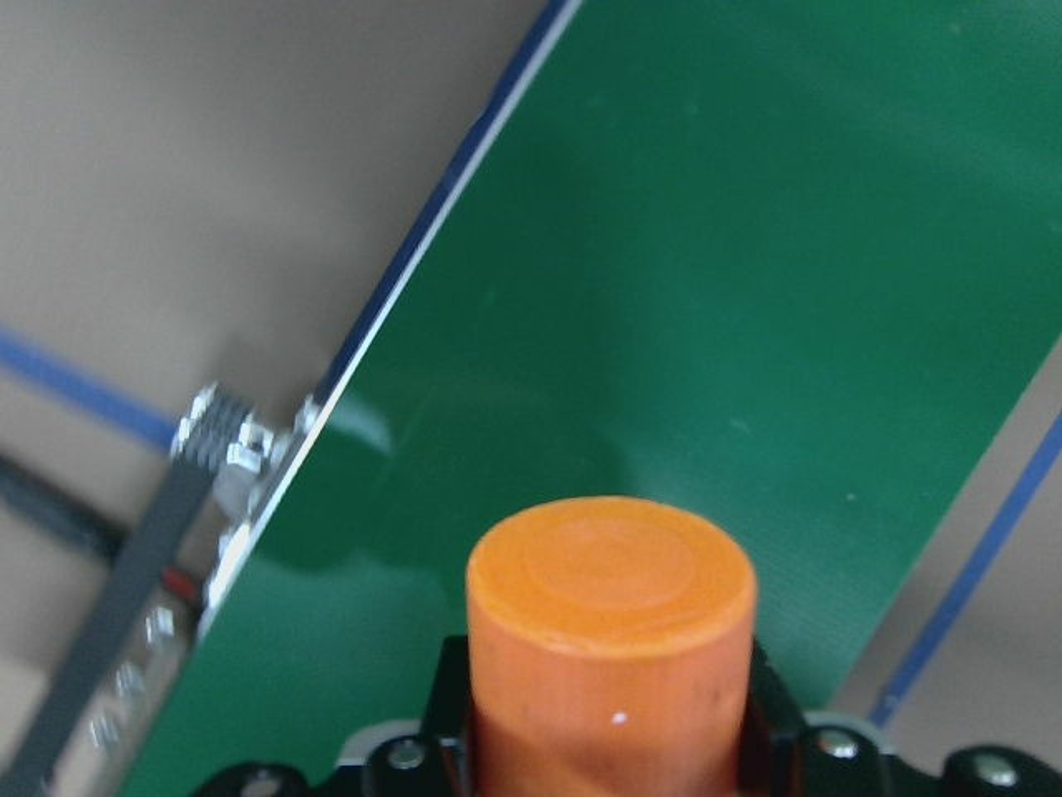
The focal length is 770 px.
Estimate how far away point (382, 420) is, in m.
0.158
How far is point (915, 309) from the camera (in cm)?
17.0
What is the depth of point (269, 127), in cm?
21.6
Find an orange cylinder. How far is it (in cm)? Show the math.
Position in the image: (614, 605)
Endpoints: (470, 646), (750, 646)
Size in the image = 750 − 470 = 280 px
True size ≈ 4.4 cm
Distance = focal length × true size ÷ size in the image = 770 × 4.4 ÷ 280 = 12.1 cm
